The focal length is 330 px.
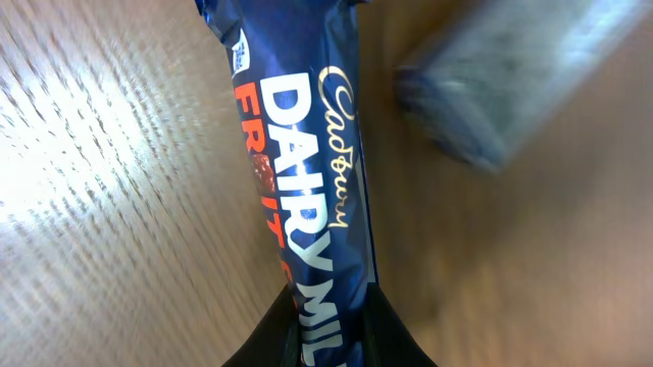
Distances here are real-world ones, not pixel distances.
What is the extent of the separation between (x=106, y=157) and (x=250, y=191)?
0.043 meters

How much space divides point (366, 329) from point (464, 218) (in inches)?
3.16

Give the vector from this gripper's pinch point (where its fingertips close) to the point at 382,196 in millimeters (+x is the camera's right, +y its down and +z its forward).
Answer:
(20, -29, 26)

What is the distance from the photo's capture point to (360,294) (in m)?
0.077

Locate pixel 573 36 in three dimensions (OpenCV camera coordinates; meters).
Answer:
(0.073, -0.044, 0.097)

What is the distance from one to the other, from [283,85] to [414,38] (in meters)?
0.066

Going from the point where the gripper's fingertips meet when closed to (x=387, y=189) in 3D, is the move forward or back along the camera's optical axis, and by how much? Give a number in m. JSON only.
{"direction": "forward", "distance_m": 0.026}

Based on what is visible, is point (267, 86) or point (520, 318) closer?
point (267, 86)

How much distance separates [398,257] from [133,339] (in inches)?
3.94

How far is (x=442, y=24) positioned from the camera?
110mm

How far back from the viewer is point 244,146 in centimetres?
10.6

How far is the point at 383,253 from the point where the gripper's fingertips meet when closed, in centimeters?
4.0

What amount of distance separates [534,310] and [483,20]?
137 millimetres

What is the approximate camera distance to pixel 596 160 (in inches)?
5.60

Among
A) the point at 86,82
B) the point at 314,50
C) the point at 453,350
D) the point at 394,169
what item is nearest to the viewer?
the point at 314,50

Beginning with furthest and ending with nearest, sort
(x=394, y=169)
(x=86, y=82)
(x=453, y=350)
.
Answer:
1. (x=453, y=350)
2. (x=394, y=169)
3. (x=86, y=82)

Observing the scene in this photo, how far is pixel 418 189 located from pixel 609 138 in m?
0.091

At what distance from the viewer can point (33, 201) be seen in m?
0.096

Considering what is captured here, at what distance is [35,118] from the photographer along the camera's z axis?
0.091 m

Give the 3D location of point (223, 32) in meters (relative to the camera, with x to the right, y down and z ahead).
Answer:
(-0.020, -0.029, 0.063)

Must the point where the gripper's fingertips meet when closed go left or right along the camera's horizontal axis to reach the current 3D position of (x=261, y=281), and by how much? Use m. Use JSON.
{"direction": "left", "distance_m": 0.023}

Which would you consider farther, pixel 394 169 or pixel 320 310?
pixel 394 169

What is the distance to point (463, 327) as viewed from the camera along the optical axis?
0.149m

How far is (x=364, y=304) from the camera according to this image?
3.08 inches

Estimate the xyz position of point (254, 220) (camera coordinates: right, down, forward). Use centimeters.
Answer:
(-2.5, 1.2, 11.3)

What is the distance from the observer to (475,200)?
132 millimetres

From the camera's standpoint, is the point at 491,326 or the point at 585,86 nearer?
the point at 585,86
